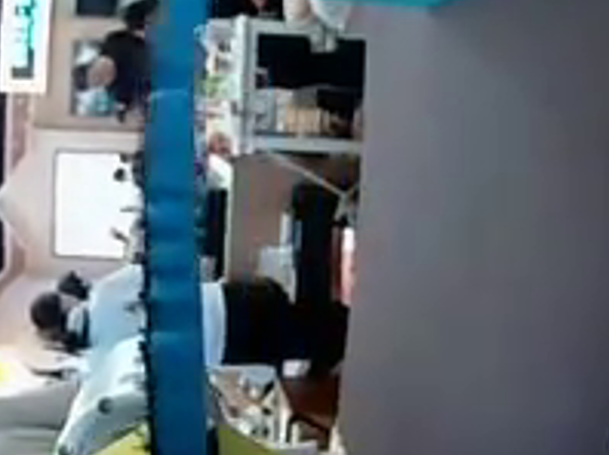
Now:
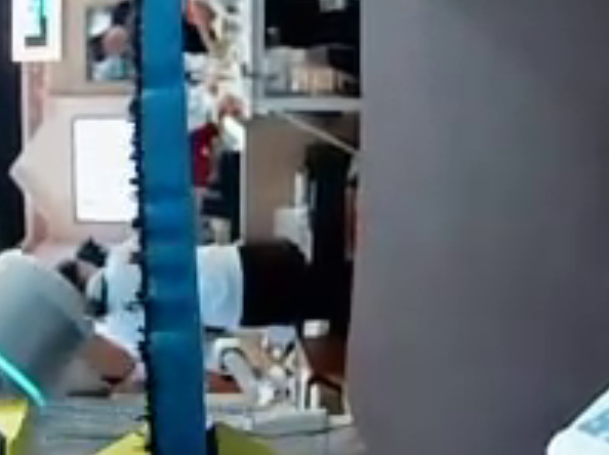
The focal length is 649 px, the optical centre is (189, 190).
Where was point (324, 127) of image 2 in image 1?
[311, 168]
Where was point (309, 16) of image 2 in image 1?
[300, 57]
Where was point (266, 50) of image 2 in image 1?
[256, 89]
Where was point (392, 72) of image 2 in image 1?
[399, 104]
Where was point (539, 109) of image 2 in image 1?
[554, 140]
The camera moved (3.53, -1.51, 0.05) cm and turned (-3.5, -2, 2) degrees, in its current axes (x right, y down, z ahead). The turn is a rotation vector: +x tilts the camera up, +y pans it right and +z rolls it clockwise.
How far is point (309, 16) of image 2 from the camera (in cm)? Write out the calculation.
In image 1: (300, 57)
Lens distortion: too large to triangulate
Depth: about 265.4 cm
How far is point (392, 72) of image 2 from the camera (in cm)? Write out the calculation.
In image 1: (399, 104)
Lens distortion: too large to triangulate
Depth: about 78.1 cm
